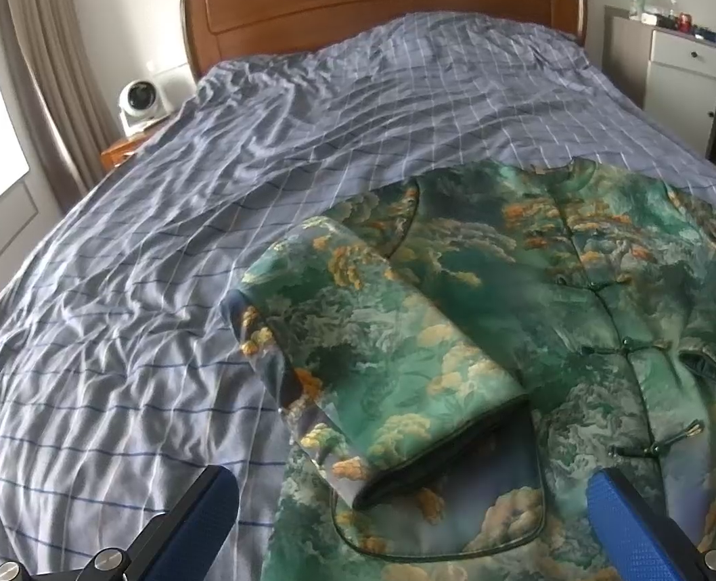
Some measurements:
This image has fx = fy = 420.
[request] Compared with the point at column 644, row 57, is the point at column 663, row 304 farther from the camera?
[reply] No
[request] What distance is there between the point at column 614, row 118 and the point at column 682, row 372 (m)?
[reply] About 0.86 meters
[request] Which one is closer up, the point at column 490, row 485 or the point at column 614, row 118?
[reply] The point at column 490, row 485
